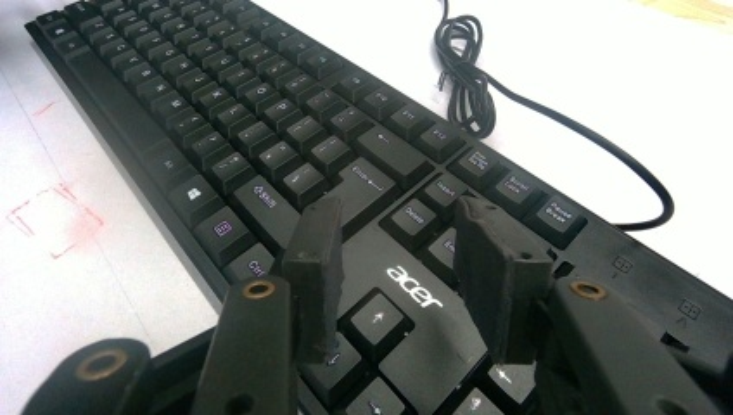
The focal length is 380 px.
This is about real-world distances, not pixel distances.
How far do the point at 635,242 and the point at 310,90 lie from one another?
0.158 meters

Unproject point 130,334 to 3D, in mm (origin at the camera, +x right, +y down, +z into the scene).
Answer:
(-89, 49, 142)

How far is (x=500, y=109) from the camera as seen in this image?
213 millimetres

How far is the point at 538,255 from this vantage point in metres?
0.074

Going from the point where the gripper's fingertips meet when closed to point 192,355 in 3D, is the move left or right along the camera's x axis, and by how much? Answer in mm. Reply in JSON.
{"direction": "left", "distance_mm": 39}

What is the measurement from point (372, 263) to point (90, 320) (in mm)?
112

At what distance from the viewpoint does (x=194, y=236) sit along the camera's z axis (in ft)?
0.490

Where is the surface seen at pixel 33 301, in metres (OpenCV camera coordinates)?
(-0.134, 0.038, 0.151)

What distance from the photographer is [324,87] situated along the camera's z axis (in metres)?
0.196

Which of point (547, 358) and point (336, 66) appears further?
point (336, 66)

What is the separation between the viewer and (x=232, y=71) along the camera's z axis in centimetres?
20.8

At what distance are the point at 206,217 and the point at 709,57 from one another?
0.321m

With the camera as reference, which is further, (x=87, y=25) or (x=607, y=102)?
(x=87, y=25)

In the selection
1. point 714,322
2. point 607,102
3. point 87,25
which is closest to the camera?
point 714,322

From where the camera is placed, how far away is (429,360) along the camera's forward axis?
11.9 centimetres

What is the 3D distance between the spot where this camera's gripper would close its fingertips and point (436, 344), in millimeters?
42

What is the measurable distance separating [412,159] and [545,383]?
0.108 metres

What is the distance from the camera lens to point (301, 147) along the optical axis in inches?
6.74

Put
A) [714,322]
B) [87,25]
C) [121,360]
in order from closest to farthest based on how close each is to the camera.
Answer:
[121,360], [714,322], [87,25]

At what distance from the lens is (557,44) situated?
10.13 inches

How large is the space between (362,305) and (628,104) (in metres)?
0.202

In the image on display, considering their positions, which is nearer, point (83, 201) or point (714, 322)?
point (714, 322)

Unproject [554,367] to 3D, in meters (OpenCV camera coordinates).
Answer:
(0.034, 0.029, 0.068)

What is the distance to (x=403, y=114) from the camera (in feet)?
0.589

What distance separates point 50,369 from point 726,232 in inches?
10.97

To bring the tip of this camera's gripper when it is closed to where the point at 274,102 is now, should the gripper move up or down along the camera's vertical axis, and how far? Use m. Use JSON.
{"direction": "up", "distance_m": 0.060}

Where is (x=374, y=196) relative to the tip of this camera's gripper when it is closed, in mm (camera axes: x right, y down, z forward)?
(-5, -11, 40)
